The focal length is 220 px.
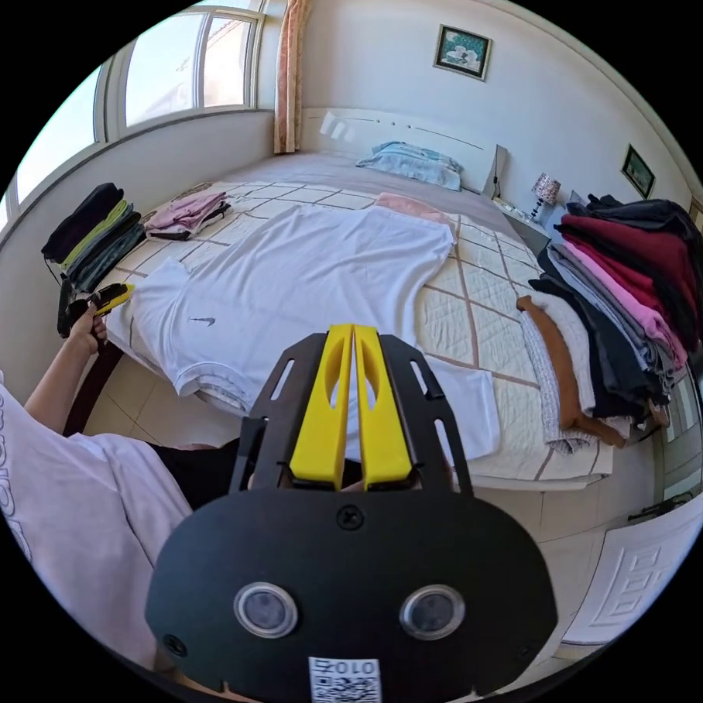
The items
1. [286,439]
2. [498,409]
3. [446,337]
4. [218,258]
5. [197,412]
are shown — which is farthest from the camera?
[197,412]

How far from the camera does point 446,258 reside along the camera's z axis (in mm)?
563

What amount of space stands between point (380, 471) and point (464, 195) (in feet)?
5.893

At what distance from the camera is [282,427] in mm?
70

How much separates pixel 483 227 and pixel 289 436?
1.159 m

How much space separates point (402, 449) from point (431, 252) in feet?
1.921

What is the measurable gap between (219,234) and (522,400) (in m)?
0.884

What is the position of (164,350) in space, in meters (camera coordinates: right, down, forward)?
(-0.383, -0.005, 0.347)

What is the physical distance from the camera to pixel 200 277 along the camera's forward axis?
0.417 metres

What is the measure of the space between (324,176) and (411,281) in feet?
3.604

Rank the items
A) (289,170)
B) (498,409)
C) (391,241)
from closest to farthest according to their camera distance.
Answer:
(498,409), (391,241), (289,170)

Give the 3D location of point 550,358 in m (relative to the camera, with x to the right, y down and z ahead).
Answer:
(0.395, 0.011, 0.322)

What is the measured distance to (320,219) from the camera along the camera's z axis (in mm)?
621

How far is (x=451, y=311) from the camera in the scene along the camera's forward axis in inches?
16.84

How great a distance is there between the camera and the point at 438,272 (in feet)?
1.679

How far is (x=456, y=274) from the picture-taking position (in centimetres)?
52.0

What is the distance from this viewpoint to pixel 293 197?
75.6 centimetres

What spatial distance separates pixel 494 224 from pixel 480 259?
581 millimetres

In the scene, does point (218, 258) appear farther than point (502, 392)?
Yes

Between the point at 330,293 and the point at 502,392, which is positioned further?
the point at 330,293

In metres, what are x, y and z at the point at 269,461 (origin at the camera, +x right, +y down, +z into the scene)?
(-0.026, 0.034, 0.060)

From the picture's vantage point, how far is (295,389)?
0.272ft

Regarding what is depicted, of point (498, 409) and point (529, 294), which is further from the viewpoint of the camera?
point (529, 294)
